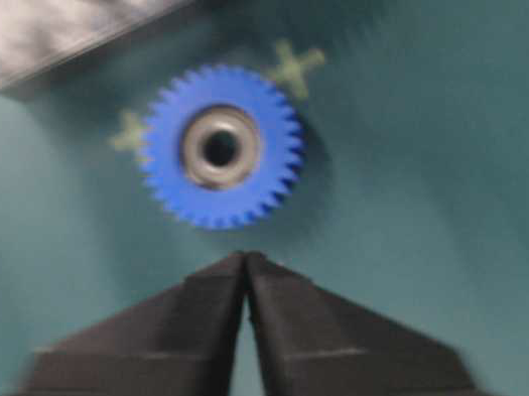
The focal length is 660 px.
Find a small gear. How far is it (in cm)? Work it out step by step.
Location: (222, 148)
Edges: (210, 229), (235, 67)
Size in pixels = √((235 - 210)² + (229 - 67)²) = 164 px
Real size ≈ 6.3 cm
Distance from the camera = focal length × real size / size in pixels = 660 × 6.3 / 164 = 25.4 cm
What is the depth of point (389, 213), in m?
0.256
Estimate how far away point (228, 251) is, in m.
0.268
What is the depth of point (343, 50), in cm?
26.1
